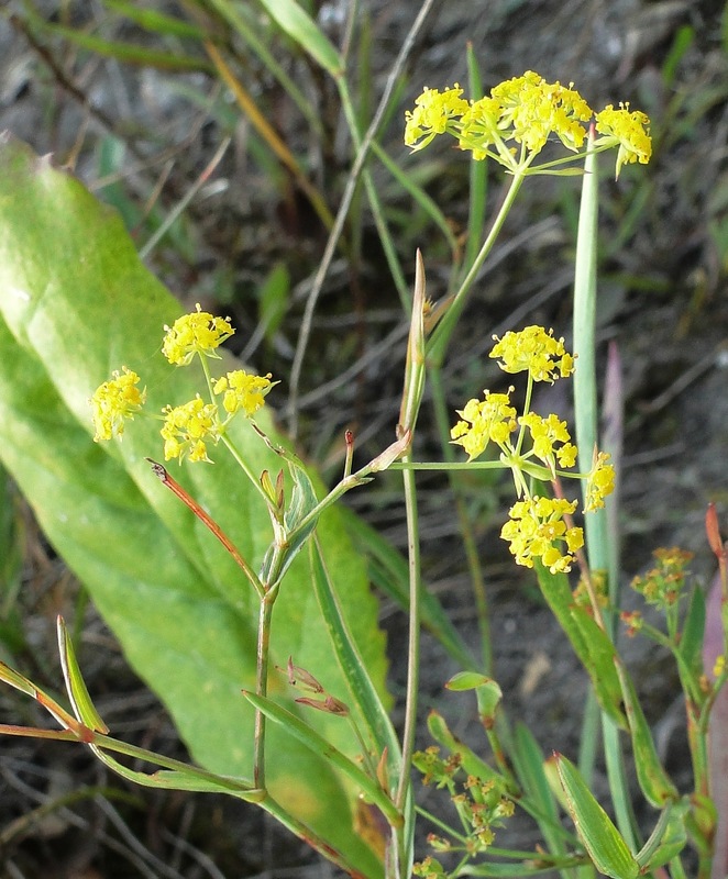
The yellow flower cluster @ (x=544, y=447) vs the green leaf @ (x=353, y=661): is the first one nearer the camera? Return a boolean.
True
Which is farther from the spot the photo was taken from, the green stem @ (x=411, y=637) or the surface at (x=44, y=456)?
The surface at (x=44, y=456).
In this image, which is closer: the surface at (x=25, y=336) or the umbel of yellow flower @ (x=524, y=121)?
The umbel of yellow flower @ (x=524, y=121).
